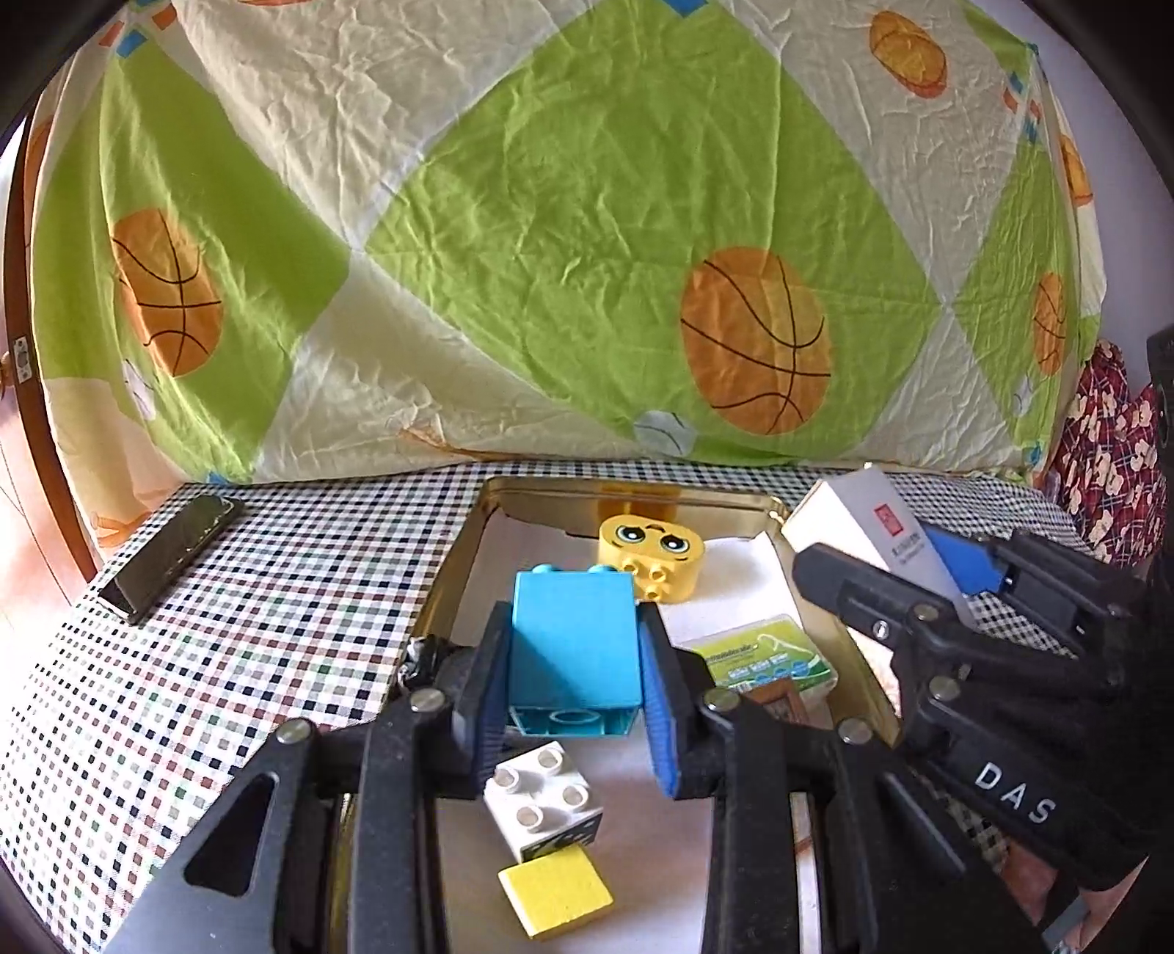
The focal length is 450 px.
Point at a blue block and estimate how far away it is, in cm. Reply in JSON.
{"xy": [572, 650], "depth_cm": 10.4}
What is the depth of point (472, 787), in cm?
6.6
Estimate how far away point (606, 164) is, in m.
0.245
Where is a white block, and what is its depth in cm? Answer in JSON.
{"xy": [543, 803], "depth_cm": 11.5}
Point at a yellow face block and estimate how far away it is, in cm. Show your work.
Pixel: (649, 561)
Edge pixels: (598, 549), (700, 570)
Apparent size = sqrt((700 - 598)^2 + (570 - 549)^2) = 104 px
Actual size ≈ 6.0 cm
Depth = focal length * actual size / apparent size = 450 * 6.0 / 104 = 26.0 cm
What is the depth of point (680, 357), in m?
0.327
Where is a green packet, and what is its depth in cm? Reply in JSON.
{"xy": [762, 653], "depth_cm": 18.7}
